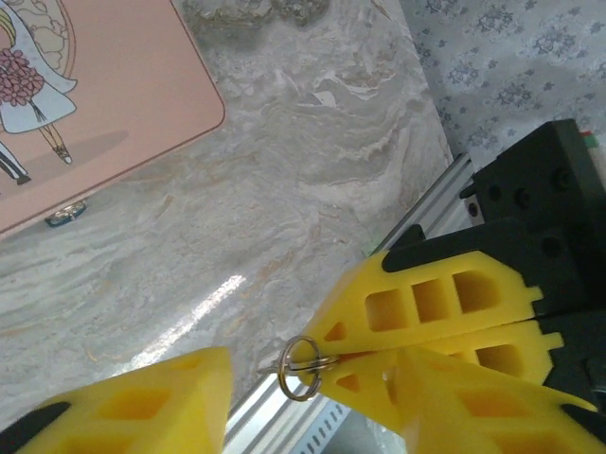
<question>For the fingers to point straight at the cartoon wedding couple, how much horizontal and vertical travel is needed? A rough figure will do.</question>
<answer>left: 0.14m; up: 0.05m</answer>
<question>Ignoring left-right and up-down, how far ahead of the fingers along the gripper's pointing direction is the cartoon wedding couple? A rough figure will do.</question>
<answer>0.13m</answer>
